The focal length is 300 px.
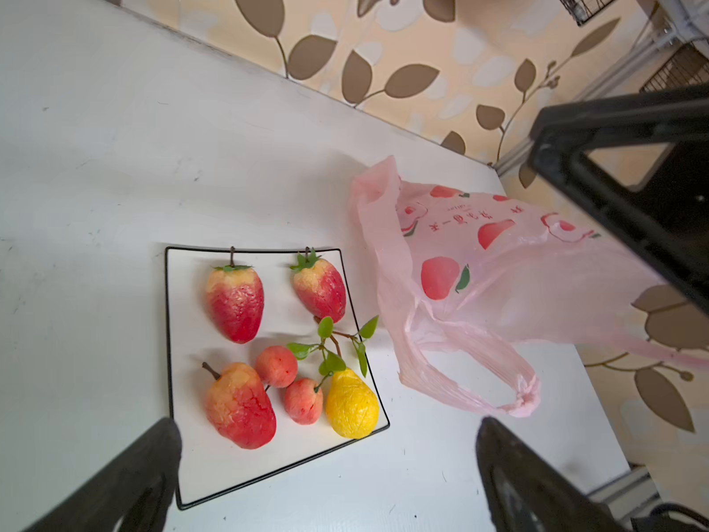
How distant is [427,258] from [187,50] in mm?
479

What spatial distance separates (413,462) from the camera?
0.362m

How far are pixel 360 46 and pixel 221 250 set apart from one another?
0.472 metres

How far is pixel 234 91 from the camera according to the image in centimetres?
46.7

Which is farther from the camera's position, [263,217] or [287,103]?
[287,103]

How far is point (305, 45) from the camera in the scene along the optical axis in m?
0.544

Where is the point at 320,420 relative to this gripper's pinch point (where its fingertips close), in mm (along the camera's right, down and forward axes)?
(-29, 102, 218)

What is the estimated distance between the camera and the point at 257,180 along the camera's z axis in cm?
41.6

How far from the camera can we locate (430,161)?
728 millimetres

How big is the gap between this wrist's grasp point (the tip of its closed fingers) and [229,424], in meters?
0.178

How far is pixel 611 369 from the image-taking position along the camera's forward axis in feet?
2.293

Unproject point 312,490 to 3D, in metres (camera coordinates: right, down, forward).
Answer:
(-0.043, 0.207, 0.289)

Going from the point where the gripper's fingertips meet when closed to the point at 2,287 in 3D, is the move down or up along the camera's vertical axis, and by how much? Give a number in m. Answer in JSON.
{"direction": "up", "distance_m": 0.034}

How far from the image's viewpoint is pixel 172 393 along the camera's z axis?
9.86 inches

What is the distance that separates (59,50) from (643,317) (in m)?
1.070

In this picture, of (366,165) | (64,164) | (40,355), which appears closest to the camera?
(40,355)

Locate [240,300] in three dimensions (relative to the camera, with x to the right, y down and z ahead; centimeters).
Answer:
(-11.1, 3.1, 27.8)

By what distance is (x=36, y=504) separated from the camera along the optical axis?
0.189 m

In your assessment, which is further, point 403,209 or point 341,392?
point 403,209

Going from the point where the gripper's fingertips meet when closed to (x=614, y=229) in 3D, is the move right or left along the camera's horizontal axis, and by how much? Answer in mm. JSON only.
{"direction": "right", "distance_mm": 99}

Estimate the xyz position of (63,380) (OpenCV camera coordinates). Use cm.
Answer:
(-23.7, 8.7, 22.1)

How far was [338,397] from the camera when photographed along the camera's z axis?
28.9cm

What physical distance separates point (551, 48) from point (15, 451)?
3.186ft

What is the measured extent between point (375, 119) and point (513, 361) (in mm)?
557

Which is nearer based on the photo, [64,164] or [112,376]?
[112,376]

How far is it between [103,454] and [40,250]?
17.8 centimetres

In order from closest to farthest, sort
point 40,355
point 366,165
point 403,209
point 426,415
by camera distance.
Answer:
1. point 40,355
2. point 426,415
3. point 403,209
4. point 366,165
